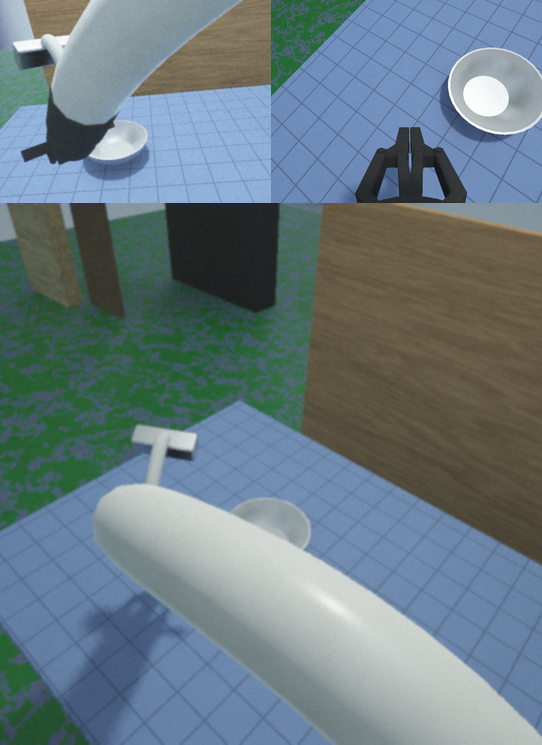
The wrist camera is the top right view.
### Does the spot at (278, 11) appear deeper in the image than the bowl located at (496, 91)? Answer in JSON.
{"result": true}

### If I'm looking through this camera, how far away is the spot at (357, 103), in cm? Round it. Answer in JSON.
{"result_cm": 26}

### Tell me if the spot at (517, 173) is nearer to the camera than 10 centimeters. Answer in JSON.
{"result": false}

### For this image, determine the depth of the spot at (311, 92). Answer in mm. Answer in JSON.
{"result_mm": 271}

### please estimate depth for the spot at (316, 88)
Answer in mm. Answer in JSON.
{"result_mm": 273}

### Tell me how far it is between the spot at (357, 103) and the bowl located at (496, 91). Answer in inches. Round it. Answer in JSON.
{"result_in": 9}

